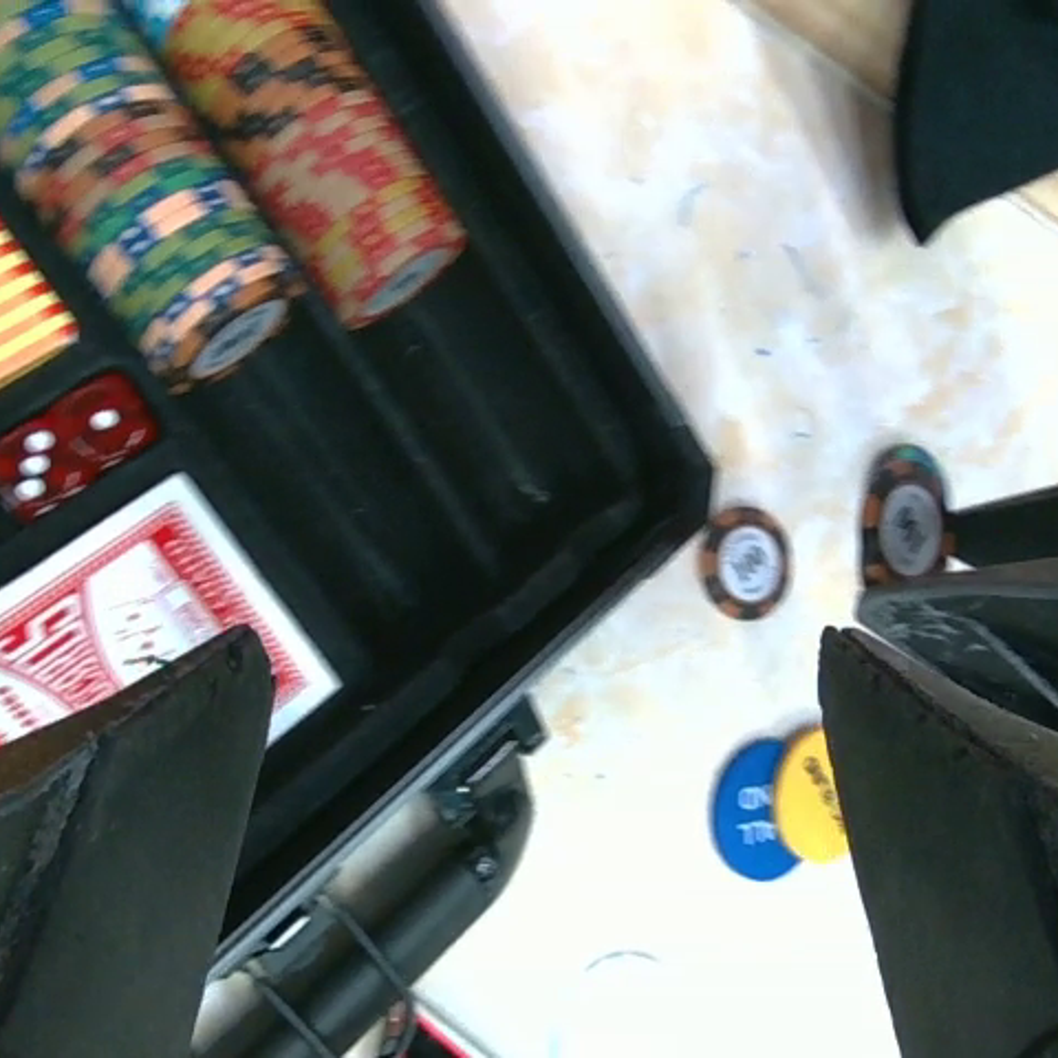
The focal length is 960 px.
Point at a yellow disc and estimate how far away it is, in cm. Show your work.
Pixel: (810, 821)
Opposite edges: (791, 739), (819, 862)
Size in the image = sqrt((819 - 791)**2 + (862 - 739)**2) = 126 px
Real size ~ 4.6 cm
Distance from the camera = focal length * real size / size in the image = 960 * 4.6 / 126 = 35.0 cm
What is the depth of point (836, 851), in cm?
34.3
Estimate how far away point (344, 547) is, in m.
0.255
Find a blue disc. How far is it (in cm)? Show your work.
Pixel: (750, 847)
Opposite edges: (744, 748), (759, 879)
Size in the image = sqrt((759 - 744)**2 + (879 - 748)**2) = 132 px
Real size ~ 4.6 cm
Distance from the camera = focal length * real size / size in the image = 960 * 4.6 / 132 = 33.5 cm
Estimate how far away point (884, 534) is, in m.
0.371
